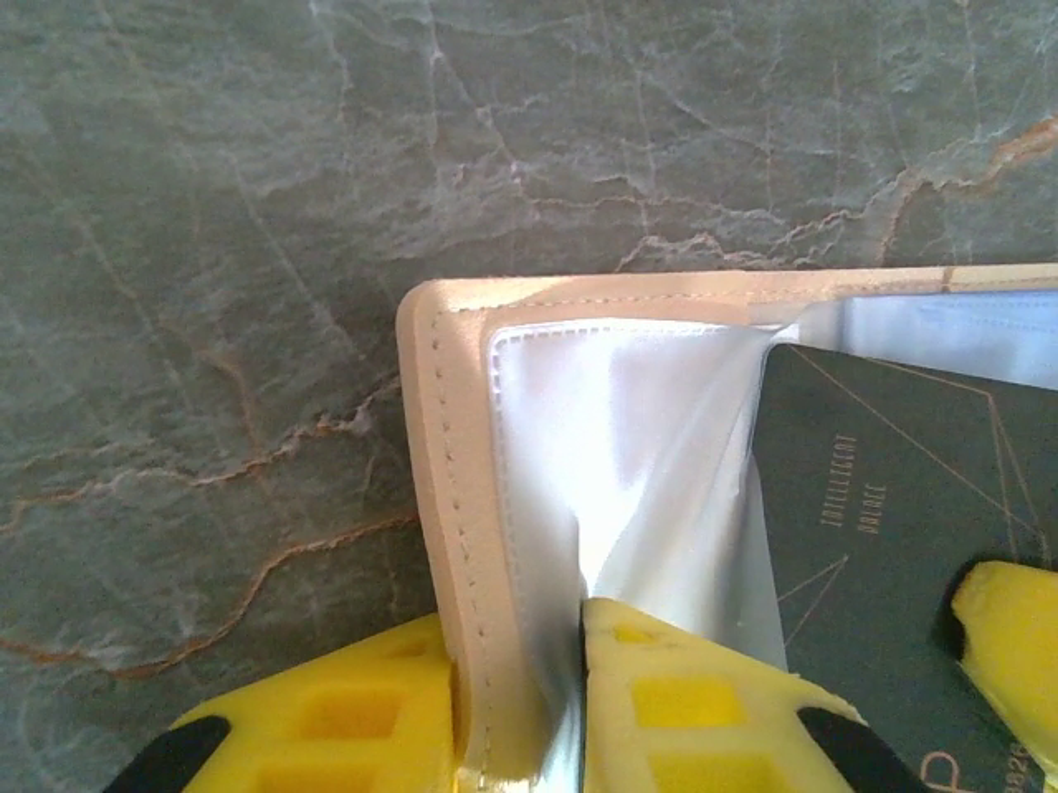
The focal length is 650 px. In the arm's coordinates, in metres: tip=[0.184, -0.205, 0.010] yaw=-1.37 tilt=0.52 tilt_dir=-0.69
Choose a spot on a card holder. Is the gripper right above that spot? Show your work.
Card holder: pixel (448, 498)
Where the gripper would land: (529, 638)
Gap right in the image ≈ -0.013 m
Gap up in the image ≈ 0.024 m
Image right, in the arm's axes = (cos(yaw), sin(yaw)) = (cos(-1.37), sin(-1.37)) = (0.199, -0.980)
Image up, in the arm's axes = (-sin(yaw), cos(yaw)) = (0.980, 0.199)
Move = gap right · image right + gap up · image up = -0.013 · (0.199, -0.980) + 0.024 · (0.980, 0.199) = (0.021, 0.018) m
Goal = tip + move = (0.184, -0.205) + (0.021, 0.018) = (0.205, -0.187) m
Distance to move = √(0.021² + 0.018²) = 0.028 m
Lined up (within 0.02 m)? 0.028 ≥ 0.02, so no
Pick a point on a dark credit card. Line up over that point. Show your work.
Dark credit card: pixel (876, 514)
Where the gripper would land: (529, 638)
Gap right in the image ≈ 0.056 m
Gap up in the image ≈ 0.013 m
Image right, in the arm's axes = (cos(yaw), sin(yaw)) = (cos(-1.37), sin(-1.37)) = (0.199, -0.980)
Image up, in the arm's axes = (-sin(yaw), cos(yaw)) = (0.980, 0.199)
Move = gap right · image right + gap up · image up = 0.056 · (0.199, -0.980) + 0.013 · (0.980, 0.199) = (0.024, -0.052) m
Goal = tip + move = (0.184, -0.205) + (0.024, -0.052) = (0.208, -0.257) m
Distance to move = √(0.024² + (-0.052)²) = 0.057 m
Lined up already (within 0.02 m)? 0.057 ≥ 0.02, so no
